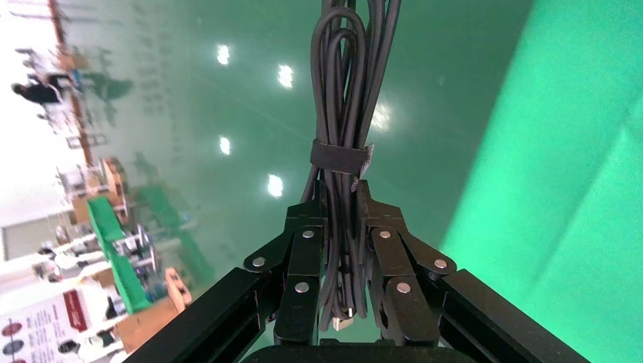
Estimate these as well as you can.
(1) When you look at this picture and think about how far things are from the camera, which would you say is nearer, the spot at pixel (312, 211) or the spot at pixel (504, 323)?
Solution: spot at pixel (504, 323)
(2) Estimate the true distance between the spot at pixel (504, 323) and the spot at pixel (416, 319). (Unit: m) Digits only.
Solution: 0.023
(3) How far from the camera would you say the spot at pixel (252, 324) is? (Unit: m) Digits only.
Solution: 0.100
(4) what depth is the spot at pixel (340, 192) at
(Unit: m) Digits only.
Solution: 0.147
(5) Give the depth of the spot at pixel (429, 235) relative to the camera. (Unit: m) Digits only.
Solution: 0.378
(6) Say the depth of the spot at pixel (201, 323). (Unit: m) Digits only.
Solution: 0.084
